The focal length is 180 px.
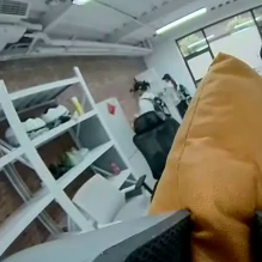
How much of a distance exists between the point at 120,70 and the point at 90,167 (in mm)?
2522

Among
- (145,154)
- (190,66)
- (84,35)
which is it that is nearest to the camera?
(145,154)

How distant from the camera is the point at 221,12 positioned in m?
3.921

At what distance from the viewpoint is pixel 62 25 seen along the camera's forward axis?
108.64 inches

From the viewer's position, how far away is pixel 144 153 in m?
2.051

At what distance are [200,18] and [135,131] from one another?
13.516 feet

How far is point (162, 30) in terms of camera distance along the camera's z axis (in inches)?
142.33

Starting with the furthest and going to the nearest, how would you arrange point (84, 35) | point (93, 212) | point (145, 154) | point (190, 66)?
point (190, 66)
point (84, 35)
point (145, 154)
point (93, 212)

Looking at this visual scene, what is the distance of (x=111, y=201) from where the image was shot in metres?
1.903

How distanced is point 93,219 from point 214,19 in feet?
16.820

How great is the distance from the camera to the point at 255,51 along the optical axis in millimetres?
3834

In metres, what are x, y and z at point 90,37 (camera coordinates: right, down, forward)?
(-0.913, -1.803, 3.643)

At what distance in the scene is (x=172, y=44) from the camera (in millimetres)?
4812

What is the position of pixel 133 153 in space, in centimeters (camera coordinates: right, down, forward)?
(2.7, 31.4, 264.4)

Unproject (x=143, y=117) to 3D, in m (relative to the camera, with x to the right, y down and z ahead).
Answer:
(0.121, -0.138, 1.975)

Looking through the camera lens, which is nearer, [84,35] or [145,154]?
[145,154]

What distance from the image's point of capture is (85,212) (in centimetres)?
174.3

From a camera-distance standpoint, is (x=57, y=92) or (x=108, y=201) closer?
(x=108, y=201)

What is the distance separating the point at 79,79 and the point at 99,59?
1836 millimetres

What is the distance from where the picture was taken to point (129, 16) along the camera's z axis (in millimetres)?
3268

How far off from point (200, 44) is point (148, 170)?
3.752 metres

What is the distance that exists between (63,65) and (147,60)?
292.2 cm
